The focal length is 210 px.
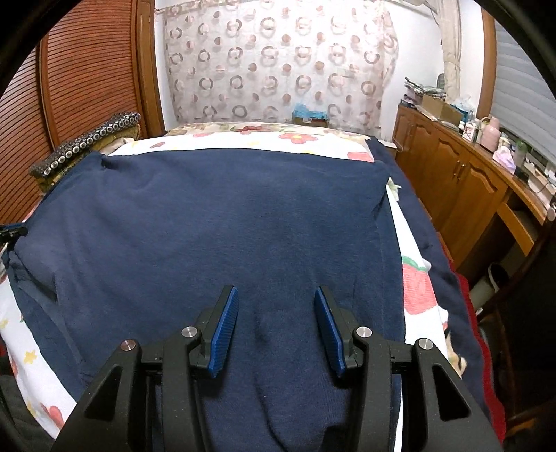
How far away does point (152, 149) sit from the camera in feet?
1.115

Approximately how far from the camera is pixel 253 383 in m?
0.084

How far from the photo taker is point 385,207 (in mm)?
195

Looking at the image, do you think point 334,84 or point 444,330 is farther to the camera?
point 334,84

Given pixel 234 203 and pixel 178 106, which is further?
pixel 178 106

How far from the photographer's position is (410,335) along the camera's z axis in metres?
0.106

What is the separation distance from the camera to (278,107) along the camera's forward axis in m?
1.757

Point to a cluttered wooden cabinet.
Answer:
(462,167)

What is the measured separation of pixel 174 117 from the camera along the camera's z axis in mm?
1870

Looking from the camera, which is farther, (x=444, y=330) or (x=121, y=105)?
(x=121, y=105)

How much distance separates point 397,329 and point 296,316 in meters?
0.062

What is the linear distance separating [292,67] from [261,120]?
0.611 metres

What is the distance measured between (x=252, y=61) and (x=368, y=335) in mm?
2142

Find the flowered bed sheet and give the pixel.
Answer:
(250, 142)

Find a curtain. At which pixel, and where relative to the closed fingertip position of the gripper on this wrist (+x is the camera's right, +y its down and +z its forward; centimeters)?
(278, 62), offset (1.9, -158.4, 132.2)

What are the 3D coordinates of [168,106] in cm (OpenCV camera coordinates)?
(-114.4, -138.3, 177.2)

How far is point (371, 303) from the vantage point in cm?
11.6

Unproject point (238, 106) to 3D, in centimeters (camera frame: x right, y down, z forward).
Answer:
(-36.1, -124.9, 177.7)

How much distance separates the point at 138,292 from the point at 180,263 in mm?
35

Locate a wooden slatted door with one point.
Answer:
(80,80)

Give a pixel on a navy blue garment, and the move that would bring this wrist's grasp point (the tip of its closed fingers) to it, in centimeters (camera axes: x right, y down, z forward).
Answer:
[215,216], offset (-4.9, -5.3, 3.7)

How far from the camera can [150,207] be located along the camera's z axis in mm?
180
